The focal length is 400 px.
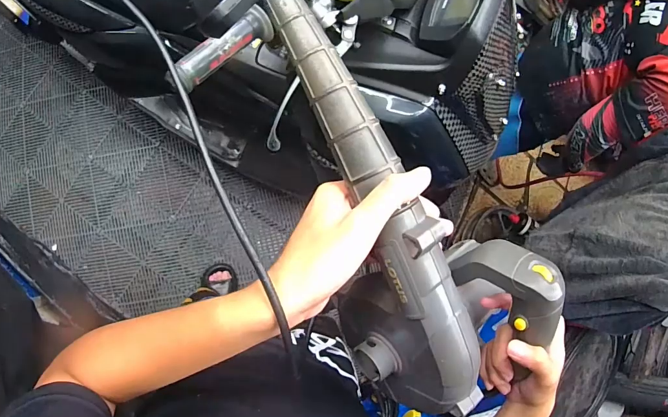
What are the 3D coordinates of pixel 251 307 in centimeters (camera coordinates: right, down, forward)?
(-5.5, 7.0, 26.7)

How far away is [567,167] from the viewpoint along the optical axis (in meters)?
0.939

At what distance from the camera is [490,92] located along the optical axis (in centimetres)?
55.2

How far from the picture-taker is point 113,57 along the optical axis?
33.40 inches

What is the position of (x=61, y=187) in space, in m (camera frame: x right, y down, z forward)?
(-0.999, -0.040, 1.226)

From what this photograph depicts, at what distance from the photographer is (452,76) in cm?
51.2

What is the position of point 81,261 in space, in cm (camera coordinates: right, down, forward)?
(-89.0, 22.8, 121.9)

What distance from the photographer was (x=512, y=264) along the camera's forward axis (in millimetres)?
303

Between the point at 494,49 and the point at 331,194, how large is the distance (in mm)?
368

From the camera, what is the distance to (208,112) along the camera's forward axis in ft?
3.854

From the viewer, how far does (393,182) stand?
0.258 metres

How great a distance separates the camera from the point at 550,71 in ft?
2.770

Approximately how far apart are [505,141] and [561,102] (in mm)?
237

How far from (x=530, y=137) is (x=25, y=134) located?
1.776 metres

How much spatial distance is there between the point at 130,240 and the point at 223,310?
1206 mm

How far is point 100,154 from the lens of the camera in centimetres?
127.6

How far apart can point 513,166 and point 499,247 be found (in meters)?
1.703
